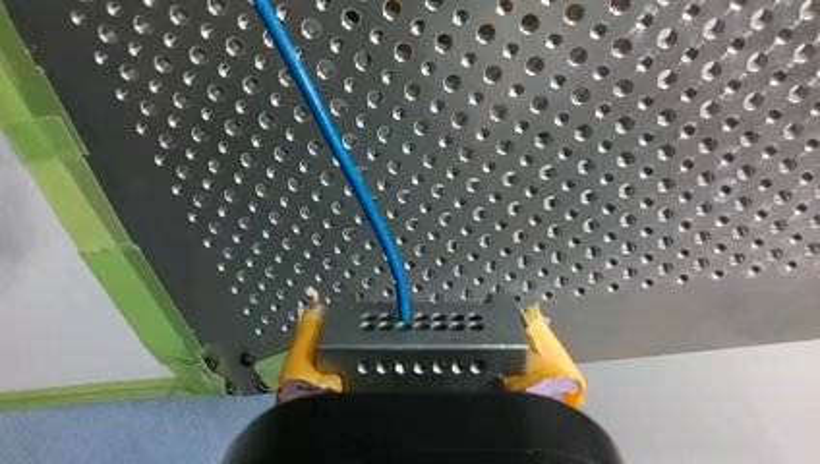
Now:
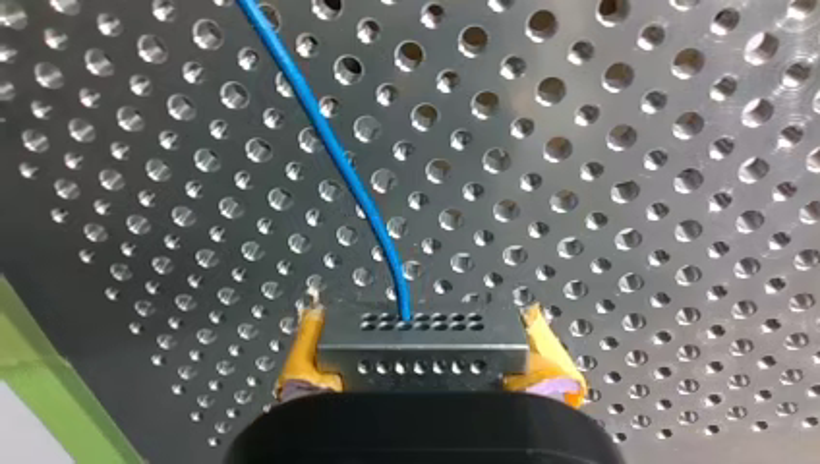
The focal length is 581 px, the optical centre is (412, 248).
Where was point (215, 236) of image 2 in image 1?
[255, 143]
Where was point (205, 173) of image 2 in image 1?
[250, 95]
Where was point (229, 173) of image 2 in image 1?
[267, 94]
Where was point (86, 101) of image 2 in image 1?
[167, 43]
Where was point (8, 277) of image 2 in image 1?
[98, 178]
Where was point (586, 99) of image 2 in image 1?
[510, 39]
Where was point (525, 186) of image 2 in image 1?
[472, 102]
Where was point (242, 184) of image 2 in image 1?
[276, 103]
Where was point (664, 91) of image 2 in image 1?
[560, 34]
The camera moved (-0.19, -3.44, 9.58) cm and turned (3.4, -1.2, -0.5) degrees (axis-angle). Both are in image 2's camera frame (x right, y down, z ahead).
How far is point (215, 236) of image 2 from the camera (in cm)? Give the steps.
Match in image 1: (255, 143)
Lens distortion: small
With the camera's turn undone = (255, 143) rotated by (-3.4, 1.2, 0.5) degrees = (270, 177)
Parallax in y = 177 - 236 = -59 px
Pixels from centre = 177 - 248 = -71 px
Depth = (focal length * move down - pixels from centre * move ahead) / parallax = (581 * (-3.44) - (-71) * 9.58) / (-59) = (-1998.64 - (-680.18)) / (-59) = -1318.46 / (-59) = 22.3 cm
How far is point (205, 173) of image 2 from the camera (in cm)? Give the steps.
Match in image 1: (250, 95)
Lens distortion: small
With the camera's turn undone = (250, 95) rotated by (-3.4, 1.2, 0.5) degrees = (266, 131)
Parallax in x = 266 - 205 = 61 px
Pixels from centre = 266 - 412 = -146 px
Depth = (focal length * move right - pixels from centre * move ahead) / parallax = (581 * (-0.19) - (-146) * 9.58) / 61 = (-110.39 - (-1398.68)) / 61 = 1288.29 / 61 = 21.1 cm
